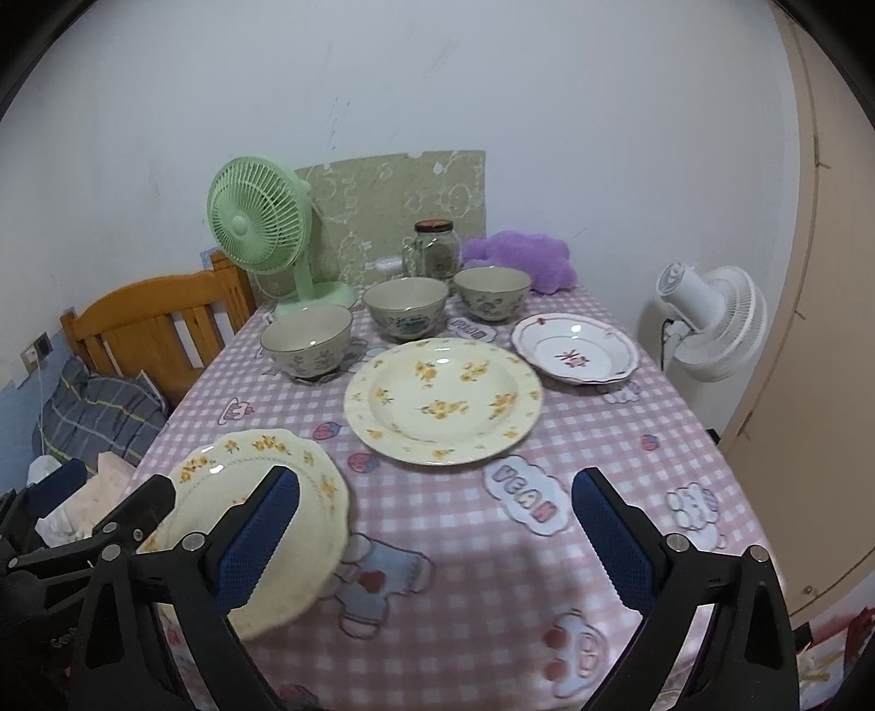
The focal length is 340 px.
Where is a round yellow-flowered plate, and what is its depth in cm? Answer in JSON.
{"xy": [443, 398], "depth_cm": 38.1}
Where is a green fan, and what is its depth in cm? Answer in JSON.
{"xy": [260, 230], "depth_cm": 43.6}
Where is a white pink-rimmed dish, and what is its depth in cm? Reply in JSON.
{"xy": [575, 353], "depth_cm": 44.3}
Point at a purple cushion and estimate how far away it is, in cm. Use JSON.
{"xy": [520, 260], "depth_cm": 59.9}
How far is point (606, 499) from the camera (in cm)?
8.8
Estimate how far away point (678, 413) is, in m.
0.332
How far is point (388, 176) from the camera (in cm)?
59.0
